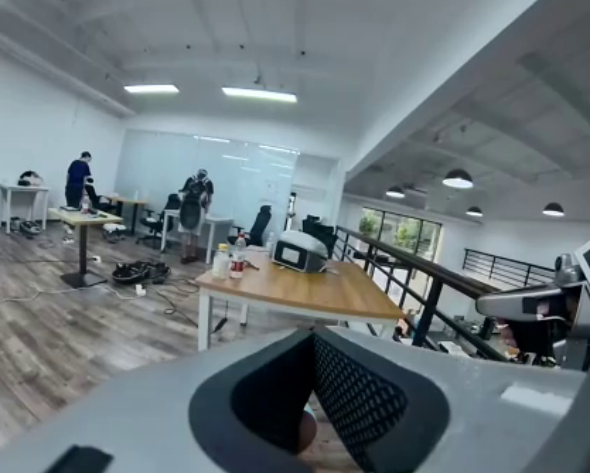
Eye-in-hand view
More than 200 centimeters between the camera and the surface at (149, 54)?
=> Yes
the depth at the surface at (333, 244)? [centimeters] Just the number.
=> 321
Quick one: depth of the surface at (324, 240)? [centimeters] Just the number.
=> 318
